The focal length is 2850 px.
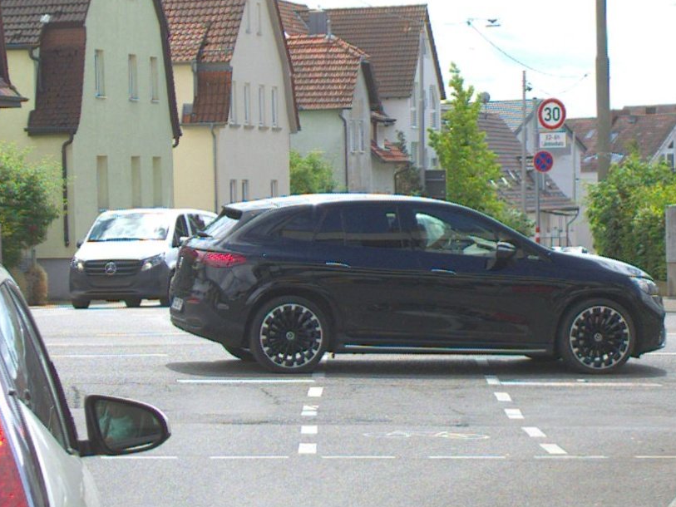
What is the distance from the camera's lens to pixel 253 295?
88.7 ft

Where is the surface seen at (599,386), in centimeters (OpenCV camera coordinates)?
(241, 122, 2638)

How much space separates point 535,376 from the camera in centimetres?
2732

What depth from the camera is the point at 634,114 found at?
190ft

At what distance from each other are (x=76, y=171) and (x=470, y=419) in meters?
53.1

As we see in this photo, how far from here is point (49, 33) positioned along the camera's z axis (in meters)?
75.1

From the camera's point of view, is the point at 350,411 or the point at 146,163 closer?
the point at 350,411

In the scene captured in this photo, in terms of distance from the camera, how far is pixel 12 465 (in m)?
5.11

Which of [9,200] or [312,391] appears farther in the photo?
[9,200]

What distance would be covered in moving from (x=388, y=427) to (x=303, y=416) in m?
1.17

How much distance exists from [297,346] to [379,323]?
0.83 meters

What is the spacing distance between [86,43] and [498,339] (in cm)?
4919

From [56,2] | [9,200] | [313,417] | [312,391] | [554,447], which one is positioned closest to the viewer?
[554,447]

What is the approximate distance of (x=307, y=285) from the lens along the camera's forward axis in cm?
2681

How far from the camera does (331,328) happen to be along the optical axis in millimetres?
27061

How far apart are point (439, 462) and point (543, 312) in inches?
360

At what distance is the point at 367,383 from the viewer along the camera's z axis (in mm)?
26025

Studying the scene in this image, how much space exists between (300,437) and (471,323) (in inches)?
290

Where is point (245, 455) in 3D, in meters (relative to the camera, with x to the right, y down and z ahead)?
(-0.60, 1.30, 18.50)

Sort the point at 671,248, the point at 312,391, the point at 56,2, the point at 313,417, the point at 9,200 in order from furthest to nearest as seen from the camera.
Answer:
the point at 56,2 > the point at 9,200 > the point at 671,248 > the point at 312,391 > the point at 313,417

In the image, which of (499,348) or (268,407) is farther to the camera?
(499,348)

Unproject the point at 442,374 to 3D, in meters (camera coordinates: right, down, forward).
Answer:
(1.00, 1.15, 27.20)

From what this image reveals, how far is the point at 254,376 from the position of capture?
2635cm
